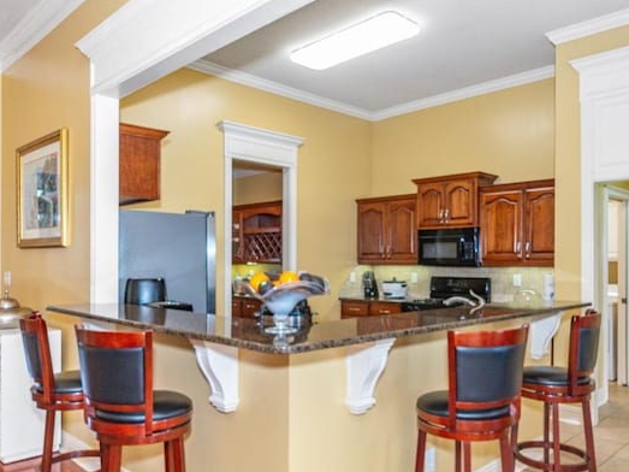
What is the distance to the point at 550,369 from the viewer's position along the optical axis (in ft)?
8.92

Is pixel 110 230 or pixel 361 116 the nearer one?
pixel 110 230

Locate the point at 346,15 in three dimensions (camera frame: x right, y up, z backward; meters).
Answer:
(0.24, 1.60, -3.79)

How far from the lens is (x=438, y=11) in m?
3.74

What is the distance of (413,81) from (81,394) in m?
4.20

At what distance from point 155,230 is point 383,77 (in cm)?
281

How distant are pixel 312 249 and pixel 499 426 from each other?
398 cm

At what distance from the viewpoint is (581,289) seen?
13.1ft

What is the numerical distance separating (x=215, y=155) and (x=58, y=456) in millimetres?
2914

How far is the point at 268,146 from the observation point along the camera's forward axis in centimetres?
529

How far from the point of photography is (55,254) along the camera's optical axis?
141 inches

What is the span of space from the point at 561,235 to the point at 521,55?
166 centimetres

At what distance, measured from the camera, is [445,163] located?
18.9 ft

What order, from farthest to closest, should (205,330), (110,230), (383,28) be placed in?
(383,28)
(110,230)
(205,330)

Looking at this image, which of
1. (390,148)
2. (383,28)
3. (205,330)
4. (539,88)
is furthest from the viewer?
(390,148)

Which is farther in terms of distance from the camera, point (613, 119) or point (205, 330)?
point (613, 119)

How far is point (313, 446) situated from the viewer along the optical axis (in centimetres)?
191

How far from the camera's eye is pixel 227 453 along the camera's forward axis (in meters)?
2.14

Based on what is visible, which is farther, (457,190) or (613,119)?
(457,190)

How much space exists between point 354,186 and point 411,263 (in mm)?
1223

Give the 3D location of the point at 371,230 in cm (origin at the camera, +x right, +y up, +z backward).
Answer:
(67, 6, -614)

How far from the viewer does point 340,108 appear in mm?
6095

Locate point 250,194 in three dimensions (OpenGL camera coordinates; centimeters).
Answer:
(-101, 66, -828)
